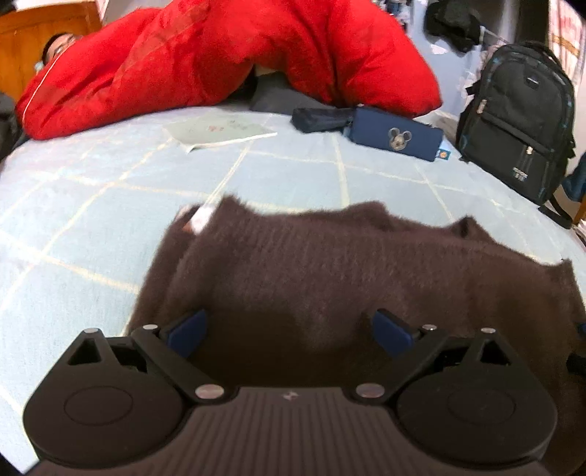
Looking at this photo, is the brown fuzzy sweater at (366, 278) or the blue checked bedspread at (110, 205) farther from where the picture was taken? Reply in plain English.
In terms of distance to the camera, between the brown fuzzy sweater at (366, 278) and the blue checked bedspread at (110, 205) the larger belongs to the blue checked bedspread.
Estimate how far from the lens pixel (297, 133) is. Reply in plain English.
From where the picture was taken, pixel (297, 133) is about 20.1 inches away.
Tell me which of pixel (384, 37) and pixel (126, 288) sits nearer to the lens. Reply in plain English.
Comparing how far pixel (384, 37) and pixel (126, 288) are from the camera, the nearer is pixel (126, 288).
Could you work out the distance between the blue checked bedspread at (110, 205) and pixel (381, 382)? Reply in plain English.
The blue checked bedspread at (110, 205) and pixel (381, 382) are 12.9 inches apart.
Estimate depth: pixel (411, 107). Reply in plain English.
The camera's distance to pixel (411, 107) comes out to 18.6 inches.
